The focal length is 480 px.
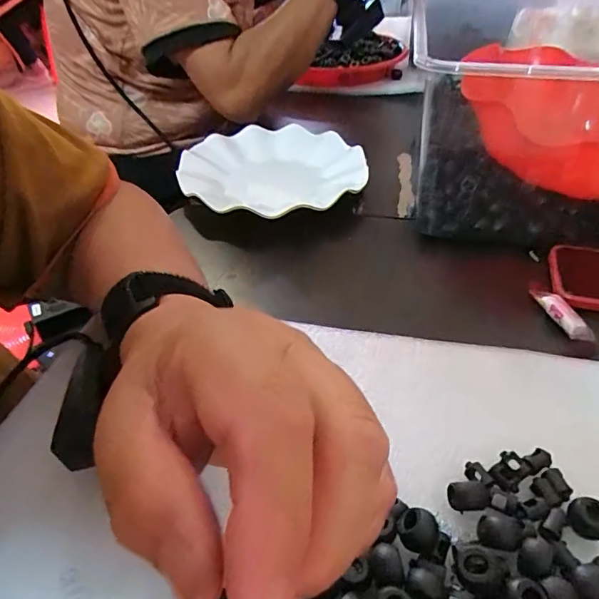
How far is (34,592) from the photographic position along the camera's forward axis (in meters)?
0.204

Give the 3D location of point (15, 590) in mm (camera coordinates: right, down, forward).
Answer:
(-120, 123, 205)

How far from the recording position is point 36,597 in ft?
0.667

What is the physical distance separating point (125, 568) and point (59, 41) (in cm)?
70.4

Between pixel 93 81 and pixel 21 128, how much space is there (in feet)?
1.687

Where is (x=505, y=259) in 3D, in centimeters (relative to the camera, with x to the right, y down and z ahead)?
(17.3, -3.4, 40.6)

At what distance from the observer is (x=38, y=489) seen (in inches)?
9.42

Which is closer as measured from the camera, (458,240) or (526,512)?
(526,512)

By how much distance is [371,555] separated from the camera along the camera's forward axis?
0.203m

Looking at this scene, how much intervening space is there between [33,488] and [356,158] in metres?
0.391

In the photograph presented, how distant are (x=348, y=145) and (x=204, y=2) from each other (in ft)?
0.766

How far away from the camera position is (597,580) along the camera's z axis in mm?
197

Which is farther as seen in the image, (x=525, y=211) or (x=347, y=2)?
(x=347, y=2)

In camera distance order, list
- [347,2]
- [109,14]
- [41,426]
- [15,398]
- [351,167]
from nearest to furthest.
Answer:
[41,426] < [15,398] < [351,167] < [347,2] < [109,14]

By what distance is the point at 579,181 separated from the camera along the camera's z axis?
0.433 metres

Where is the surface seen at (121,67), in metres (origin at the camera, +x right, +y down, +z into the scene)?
(-0.242, -0.316, 0.659)

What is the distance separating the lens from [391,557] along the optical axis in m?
0.201

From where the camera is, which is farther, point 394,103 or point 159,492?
point 394,103

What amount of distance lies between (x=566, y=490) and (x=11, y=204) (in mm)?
311

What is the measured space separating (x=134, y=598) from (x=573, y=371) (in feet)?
0.874

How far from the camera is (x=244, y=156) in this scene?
0.515 meters

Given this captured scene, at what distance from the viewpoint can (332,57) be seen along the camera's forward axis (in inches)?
26.33

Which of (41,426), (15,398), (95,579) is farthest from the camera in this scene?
(15,398)
